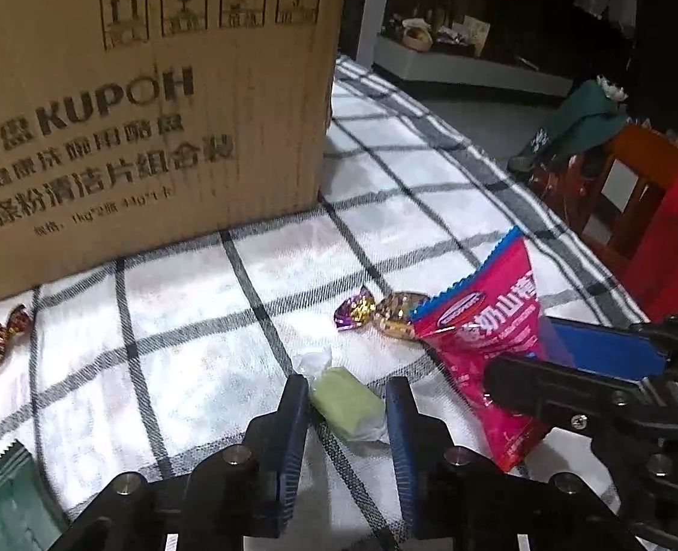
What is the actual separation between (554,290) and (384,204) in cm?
11.5

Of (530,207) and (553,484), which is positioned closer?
(553,484)

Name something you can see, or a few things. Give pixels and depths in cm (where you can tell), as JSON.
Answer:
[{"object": "green sachet", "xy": [12, 510]}, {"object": "purple-gold candy", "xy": [381, 309], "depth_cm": 16.3}, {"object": "cardboard box", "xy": [111, 126], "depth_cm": 11.6}, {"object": "pale green wrapped candy", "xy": [345, 406], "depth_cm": 12.0}]

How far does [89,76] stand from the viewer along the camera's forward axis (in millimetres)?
96

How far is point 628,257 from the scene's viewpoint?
1.268 feet

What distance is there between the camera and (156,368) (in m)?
0.14

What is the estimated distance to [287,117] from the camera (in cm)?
15.3

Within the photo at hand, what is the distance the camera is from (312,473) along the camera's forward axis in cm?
11.8

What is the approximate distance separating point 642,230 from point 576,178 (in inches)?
5.04

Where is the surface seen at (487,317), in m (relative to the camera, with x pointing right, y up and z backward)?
(0.048, -0.013, -0.112)

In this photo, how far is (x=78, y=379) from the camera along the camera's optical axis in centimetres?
12.6

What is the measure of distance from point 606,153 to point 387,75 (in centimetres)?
212.9

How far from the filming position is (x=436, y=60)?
6.291ft

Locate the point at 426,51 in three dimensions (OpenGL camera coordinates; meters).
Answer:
(0.506, 1.325, -1.839)

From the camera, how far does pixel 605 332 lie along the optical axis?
0.11 metres

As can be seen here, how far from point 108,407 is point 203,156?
11.4cm

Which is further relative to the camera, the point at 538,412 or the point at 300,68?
the point at 300,68

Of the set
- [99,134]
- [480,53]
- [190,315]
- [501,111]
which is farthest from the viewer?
[501,111]
